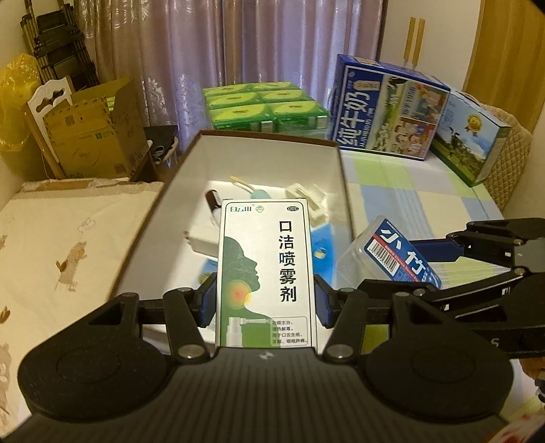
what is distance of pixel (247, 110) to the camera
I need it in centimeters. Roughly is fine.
Relative to the camera, pixel (247, 110) sits at a depth of 52 centimeters.
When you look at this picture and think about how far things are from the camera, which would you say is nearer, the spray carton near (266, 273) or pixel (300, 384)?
Weighing the spray carton near (266, 273) against pixel (300, 384) for camera distance, the nearer is pixel (300, 384).
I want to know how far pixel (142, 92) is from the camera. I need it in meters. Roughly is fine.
Seen from the camera, pixel (142, 92) lies at a depth of 1.40 meters.
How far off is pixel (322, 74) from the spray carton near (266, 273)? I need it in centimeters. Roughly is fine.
Straight-line distance, the spray carton near (266, 273) to pixel (322, 74): 149 centimeters.
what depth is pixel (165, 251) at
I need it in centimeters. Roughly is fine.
Measured from the camera, pixel (165, 251) is 33 centimeters away.
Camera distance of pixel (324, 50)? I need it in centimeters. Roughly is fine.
The camera is separated from pixel (324, 50) by 119 centimeters.
